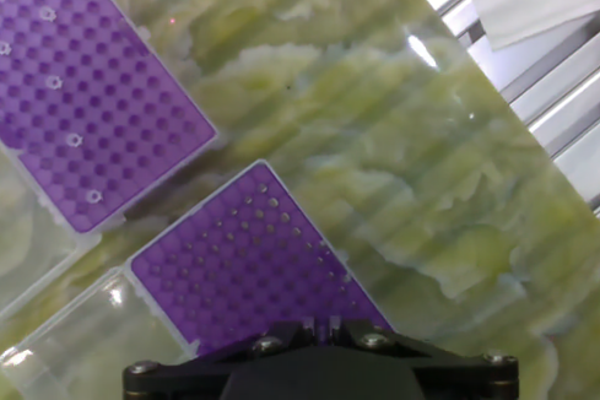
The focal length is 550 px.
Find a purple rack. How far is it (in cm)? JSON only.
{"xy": [88, 111], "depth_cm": 26.0}
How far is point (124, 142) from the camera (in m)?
0.260
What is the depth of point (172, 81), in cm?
26.3
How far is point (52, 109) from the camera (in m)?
0.260
